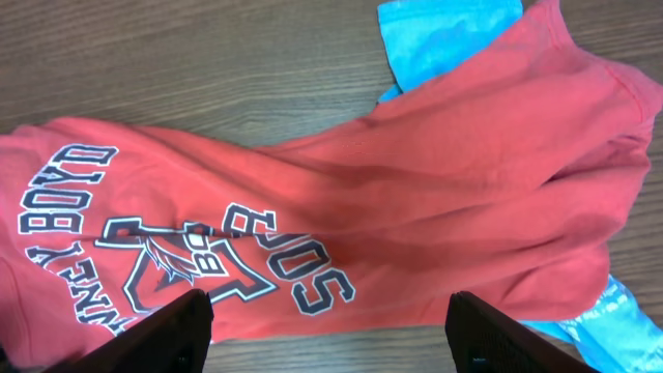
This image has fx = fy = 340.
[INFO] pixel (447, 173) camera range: 28.8 centimetres
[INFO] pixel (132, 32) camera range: 31.3 centimetres
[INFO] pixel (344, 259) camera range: 28.8 centimetres
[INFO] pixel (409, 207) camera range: 28.4 centimetres
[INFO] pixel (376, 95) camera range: 30.8 centimetres
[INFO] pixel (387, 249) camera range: 28.9 centimetres
